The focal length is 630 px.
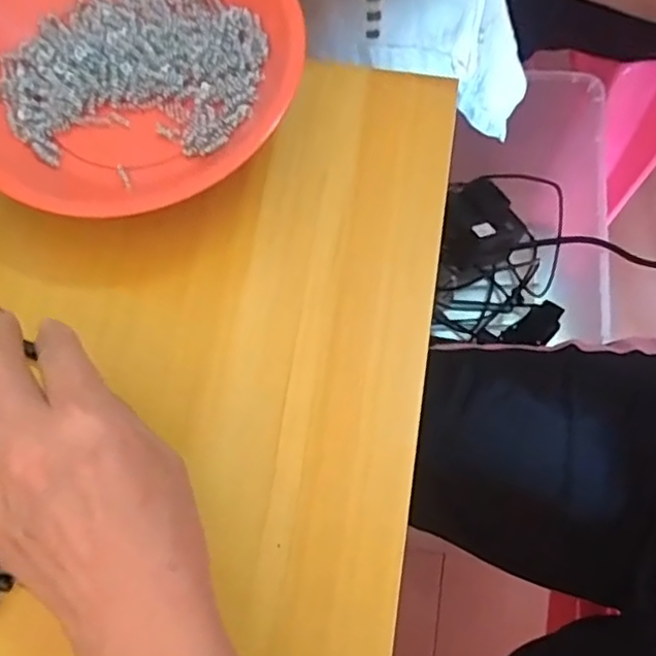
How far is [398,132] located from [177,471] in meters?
0.254

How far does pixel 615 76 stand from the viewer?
29.05 inches

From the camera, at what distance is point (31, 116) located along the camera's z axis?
385mm

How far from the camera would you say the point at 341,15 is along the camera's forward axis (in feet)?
1.745

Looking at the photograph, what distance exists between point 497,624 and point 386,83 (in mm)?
729

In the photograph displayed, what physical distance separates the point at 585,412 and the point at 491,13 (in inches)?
11.86

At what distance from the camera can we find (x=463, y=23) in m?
0.525

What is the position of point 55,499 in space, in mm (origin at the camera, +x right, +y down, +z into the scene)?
(-99, 64, 225)

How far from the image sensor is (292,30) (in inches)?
14.92

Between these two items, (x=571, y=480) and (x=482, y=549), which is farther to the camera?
(x=482, y=549)

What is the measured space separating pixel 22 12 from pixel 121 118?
0.298 feet

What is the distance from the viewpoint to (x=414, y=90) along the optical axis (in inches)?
16.52

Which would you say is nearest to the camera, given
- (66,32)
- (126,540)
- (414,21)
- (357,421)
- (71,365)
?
(126,540)

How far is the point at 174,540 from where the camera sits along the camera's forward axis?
23.3 centimetres

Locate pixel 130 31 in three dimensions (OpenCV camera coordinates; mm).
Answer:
(-111, -162, 397)

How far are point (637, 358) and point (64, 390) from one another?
0.405 meters

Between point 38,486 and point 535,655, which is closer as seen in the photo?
point 38,486

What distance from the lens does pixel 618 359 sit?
479 mm

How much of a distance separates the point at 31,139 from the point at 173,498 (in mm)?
240

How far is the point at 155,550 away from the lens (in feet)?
0.744

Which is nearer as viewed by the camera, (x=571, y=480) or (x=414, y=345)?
(x=414, y=345)

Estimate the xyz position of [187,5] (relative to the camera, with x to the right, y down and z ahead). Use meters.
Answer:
(-0.082, -0.182, 0.413)

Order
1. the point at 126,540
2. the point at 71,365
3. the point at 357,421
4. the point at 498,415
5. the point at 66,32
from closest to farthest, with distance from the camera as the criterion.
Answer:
the point at 126,540
the point at 71,365
the point at 357,421
the point at 66,32
the point at 498,415
